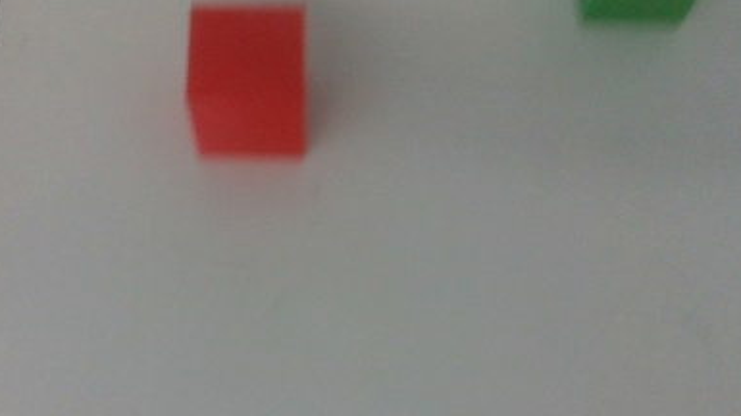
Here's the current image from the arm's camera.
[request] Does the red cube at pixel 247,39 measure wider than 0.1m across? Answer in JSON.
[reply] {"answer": false}
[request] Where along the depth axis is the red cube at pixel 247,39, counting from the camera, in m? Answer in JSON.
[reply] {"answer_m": 0.362}
